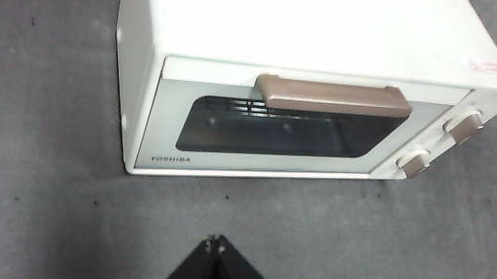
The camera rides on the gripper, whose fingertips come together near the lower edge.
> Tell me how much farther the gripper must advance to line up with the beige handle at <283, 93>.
Roughly 210 millimeters
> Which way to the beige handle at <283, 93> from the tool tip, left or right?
Right
